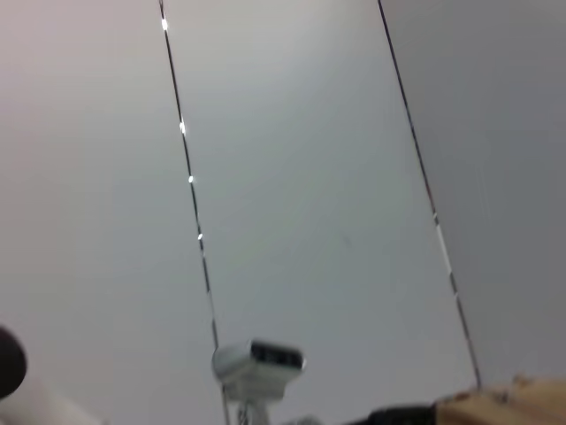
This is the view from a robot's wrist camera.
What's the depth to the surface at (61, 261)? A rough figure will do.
0.87 metres
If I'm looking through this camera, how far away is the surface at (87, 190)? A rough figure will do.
0.90 metres
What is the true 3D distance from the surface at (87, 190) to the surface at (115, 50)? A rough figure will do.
0.27 metres
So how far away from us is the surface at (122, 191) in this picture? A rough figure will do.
0.92 metres
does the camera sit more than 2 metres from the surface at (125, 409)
No
